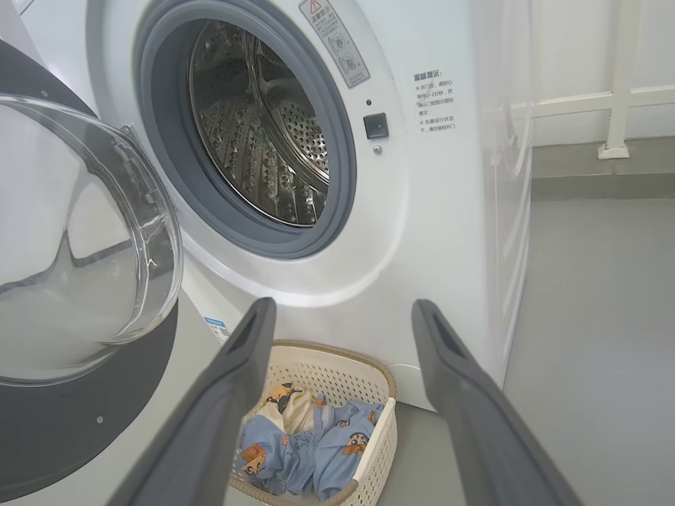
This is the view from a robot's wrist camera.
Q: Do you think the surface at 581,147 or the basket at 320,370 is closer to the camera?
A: I'd say the basket at 320,370.
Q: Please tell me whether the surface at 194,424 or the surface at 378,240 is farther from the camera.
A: The surface at 378,240, by depth.
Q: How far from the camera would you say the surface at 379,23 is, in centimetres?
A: The surface at 379,23 sits about 27.9 cm away.
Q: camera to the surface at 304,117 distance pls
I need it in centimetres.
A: It's roughly 78.8 cm from the lens.
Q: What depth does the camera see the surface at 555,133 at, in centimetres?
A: Somewhere near 111.8 cm.
